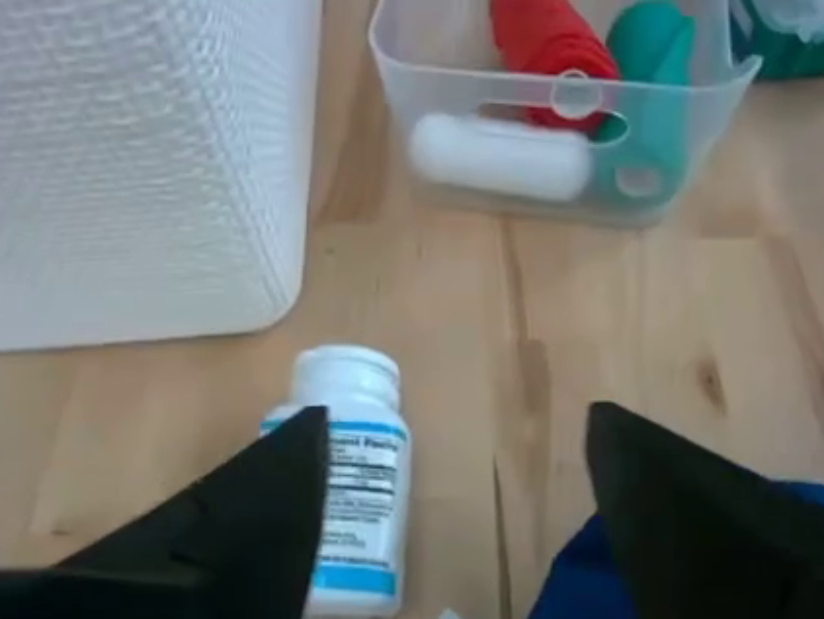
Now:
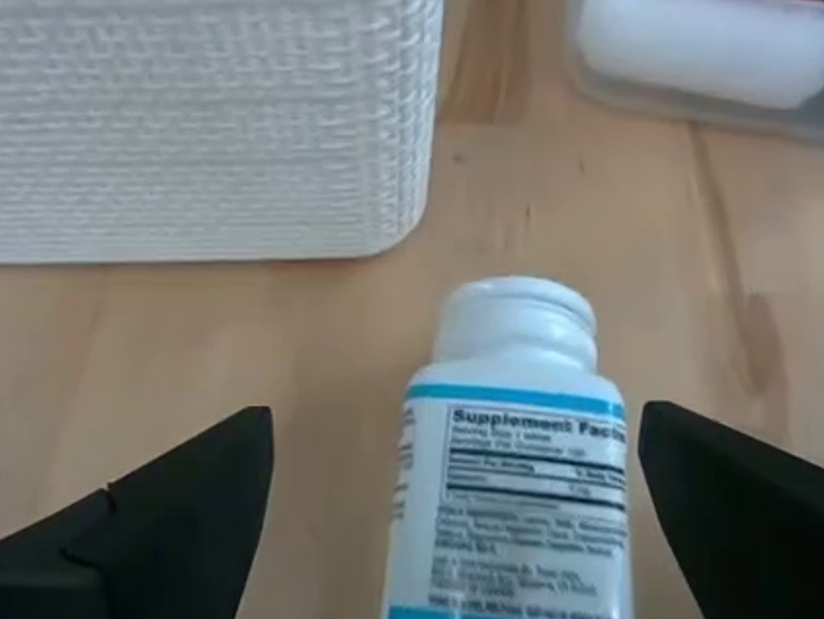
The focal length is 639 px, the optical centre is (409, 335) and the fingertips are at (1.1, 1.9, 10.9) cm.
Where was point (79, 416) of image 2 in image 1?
[55, 461]
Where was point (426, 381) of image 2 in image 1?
[272, 418]
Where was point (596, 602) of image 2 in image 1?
[364, 550]
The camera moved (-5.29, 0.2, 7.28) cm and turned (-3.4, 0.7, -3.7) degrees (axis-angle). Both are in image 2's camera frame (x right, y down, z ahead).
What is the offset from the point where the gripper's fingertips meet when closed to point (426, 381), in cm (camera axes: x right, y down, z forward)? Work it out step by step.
Match in image 1: (272, 418)
Lens distortion: small
Corrected for the turn = (272, 418) rotated by (3.4, -0.7, 3.7) degrees = (261, 371)
Shift in x = 261 − 426 = -165 px
Pixels from centre = 261 − 409 = -148 px
Depth = (focal length × move right − pixels from centre × move ahead) ÷ shift = (639 × (-5.29) − (-148) × 7.28) ÷ (-165) = (-3380.31 − (-1077.44)) ÷ (-165) = -2302.87 ÷ (-165) = 14.0 cm
Right of the camera = (x − centre x) × depth ÷ focal length = (426 − 409) × 14.0 ÷ 639 = 0.4 cm
Down from the camera = (y − centre y) × depth ÷ focal length = (381 − 335) × 14.0 ÷ 639 = 1.0 cm
From the fingertips = (right, down, depth) − fingertips = (0.4, 1.0, 14.0) − (1.1, 1.9, 10.9) = (-0.7, -0.9, 3.1) cm
Between the fingers? no
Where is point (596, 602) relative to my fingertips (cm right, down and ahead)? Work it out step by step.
Match in image 1: (364, 550)
Lens distortion: small
Corrected for the turn = (364, 550) rotated by (3.4, -0.7, 3.7) degrees = (345, 505)
Shift in x = 345 − 596 = -251 px
Pixels from centre = 345 − 409 = -64 px
Depth = (focal length × move right − pixels from centre × move ahead) ÷ shift = (639 × (-5.29) − (-64) × 7.28) ÷ (-251) = (-3380.31 − (-465.92)) ÷ (-251) = -2914.39 ÷ (-251) = 11.6 cm
Right of the camera = (x − centre x) × depth ÷ focal length = (596 − 409) × 11.6 ÷ 639 = 3.4 cm
Down from the camera = (y − centre y) × depth ÷ focal length = (602 − 335) × 11.6 ÷ 639 = 4.8 cm
From the fingertips = (right, down, depth) − fingertips = (3.4, 4.8, 11.6) − (1.1, 1.9, 10.9) = (2.3, 2.9, 0.7) cm
Between the fingers? no
